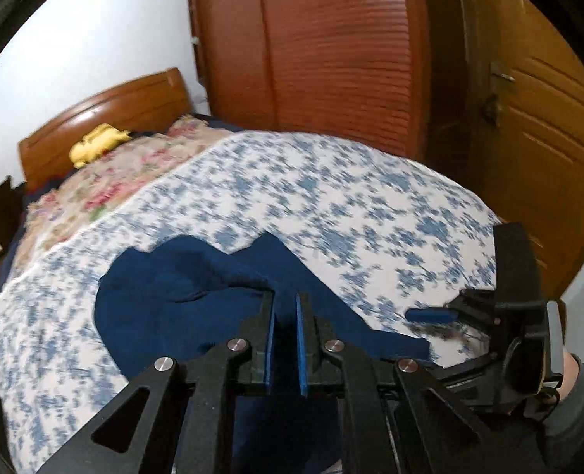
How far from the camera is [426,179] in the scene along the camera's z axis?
494mm

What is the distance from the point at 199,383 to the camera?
0.183 ft

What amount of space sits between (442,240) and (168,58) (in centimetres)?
207.4

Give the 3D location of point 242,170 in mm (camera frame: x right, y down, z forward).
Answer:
(-135, -182, 626)

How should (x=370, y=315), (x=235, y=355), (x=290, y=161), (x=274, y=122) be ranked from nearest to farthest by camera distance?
(x=235, y=355) → (x=370, y=315) → (x=290, y=161) → (x=274, y=122)

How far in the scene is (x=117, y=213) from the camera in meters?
0.584

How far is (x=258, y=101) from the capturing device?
1.011 metres

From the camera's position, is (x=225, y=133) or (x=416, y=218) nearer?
(x=416, y=218)

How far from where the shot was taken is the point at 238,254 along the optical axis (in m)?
0.374

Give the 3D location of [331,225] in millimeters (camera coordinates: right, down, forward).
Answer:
(72, -21, 434)

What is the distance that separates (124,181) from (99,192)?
0.136 meters

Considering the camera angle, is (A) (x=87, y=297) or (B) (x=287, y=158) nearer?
(A) (x=87, y=297)

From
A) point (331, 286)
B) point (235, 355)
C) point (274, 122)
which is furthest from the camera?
point (274, 122)

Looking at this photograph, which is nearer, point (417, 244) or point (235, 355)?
point (235, 355)

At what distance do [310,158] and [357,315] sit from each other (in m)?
0.467

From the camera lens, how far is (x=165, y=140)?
1.168 meters

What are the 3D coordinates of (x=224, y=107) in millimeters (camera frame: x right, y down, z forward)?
(-412, -802, 1281)

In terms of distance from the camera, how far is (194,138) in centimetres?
107.9

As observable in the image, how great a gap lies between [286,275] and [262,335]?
0.781 feet

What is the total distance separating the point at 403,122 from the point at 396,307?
1.818 ft

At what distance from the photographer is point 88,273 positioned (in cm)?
39.1

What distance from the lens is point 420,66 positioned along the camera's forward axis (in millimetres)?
439

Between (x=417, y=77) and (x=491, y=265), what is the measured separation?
504 mm
